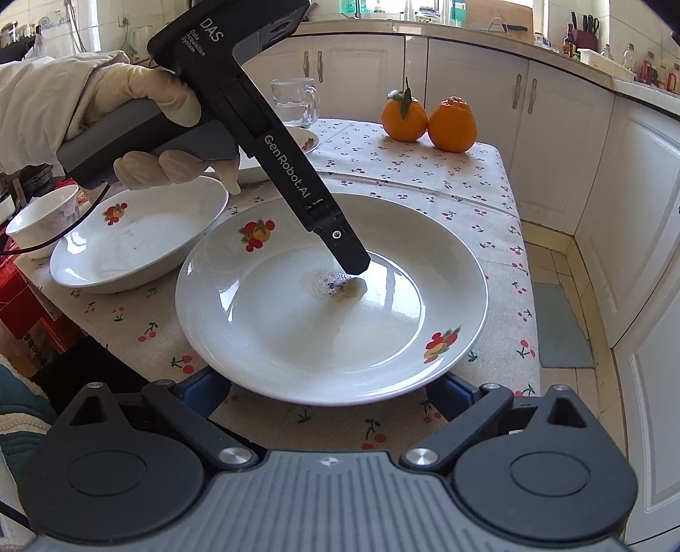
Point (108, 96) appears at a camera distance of 13.4 cm.
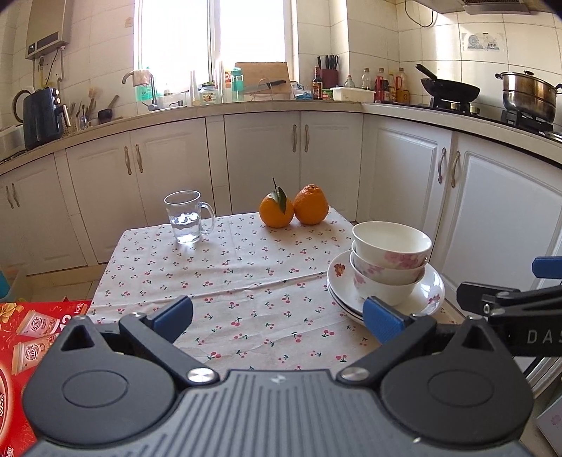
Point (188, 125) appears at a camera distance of 109.0 cm.
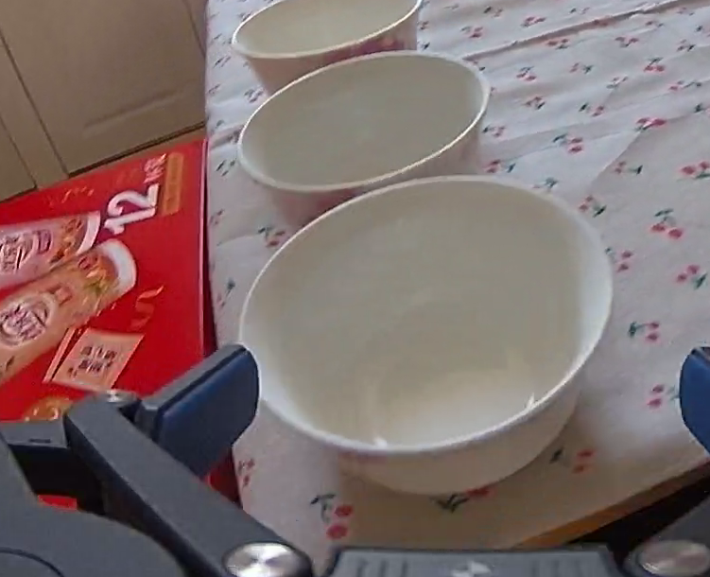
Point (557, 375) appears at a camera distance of 21.1 cm.
